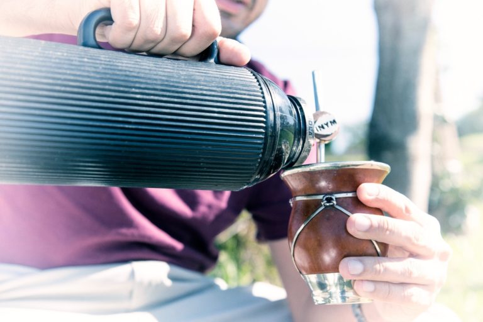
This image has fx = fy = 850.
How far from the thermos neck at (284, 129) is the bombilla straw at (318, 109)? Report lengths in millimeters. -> around 74 millimeters
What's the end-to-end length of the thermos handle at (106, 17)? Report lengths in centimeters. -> around 10.7 centimeters
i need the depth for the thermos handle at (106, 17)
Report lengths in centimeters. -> around 64.7 centimeters
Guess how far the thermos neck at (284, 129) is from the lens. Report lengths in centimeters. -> around 66.1 centimeters
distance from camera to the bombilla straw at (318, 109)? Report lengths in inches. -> around 28.5 inches
